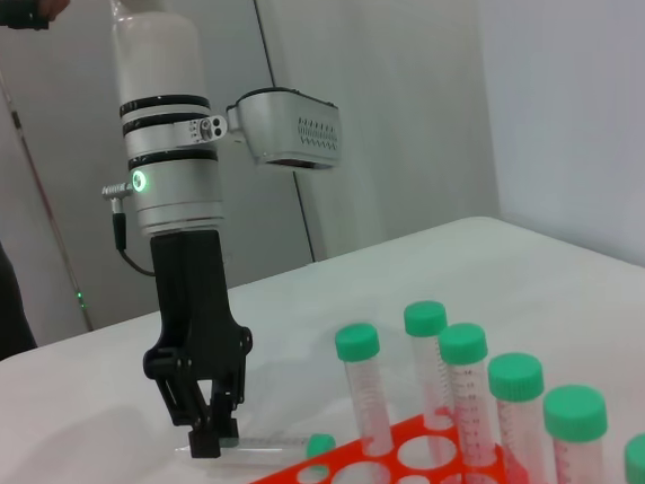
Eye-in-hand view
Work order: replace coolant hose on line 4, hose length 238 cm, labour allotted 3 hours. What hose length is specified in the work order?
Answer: 238 cm
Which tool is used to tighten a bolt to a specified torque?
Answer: A torque wrench
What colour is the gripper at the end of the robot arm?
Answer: The gripper is black.
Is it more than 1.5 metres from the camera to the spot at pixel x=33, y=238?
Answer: Yes
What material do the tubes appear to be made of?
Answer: Clear plastic
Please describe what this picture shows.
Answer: A white robot arm with a dark gripper reaches down to a capped tube lying on a white table, beside a red rack holding several upright tubes with green caps.
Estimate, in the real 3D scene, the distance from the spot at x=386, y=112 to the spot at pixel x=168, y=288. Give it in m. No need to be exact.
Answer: 1.06 metres
